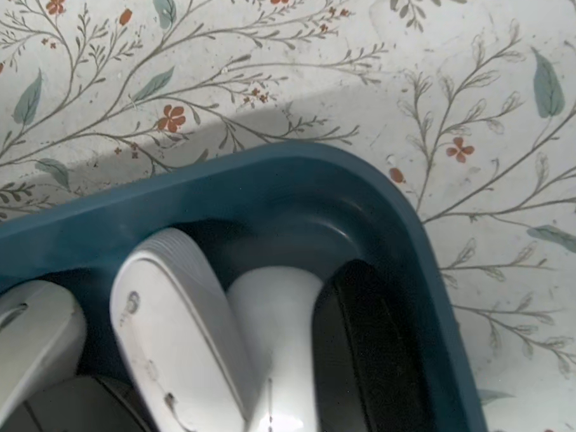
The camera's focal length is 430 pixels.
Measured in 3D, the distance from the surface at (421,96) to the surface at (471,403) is 14 centimetres.
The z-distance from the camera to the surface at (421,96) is 22 centimetres.
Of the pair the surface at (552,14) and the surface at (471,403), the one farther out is the surface at (552,14).
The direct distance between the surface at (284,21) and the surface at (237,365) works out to 18 centimetres.
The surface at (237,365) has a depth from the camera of 15 centimetres.
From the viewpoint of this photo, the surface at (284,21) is 24 centimetres away.
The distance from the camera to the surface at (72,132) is 25 centimetres.
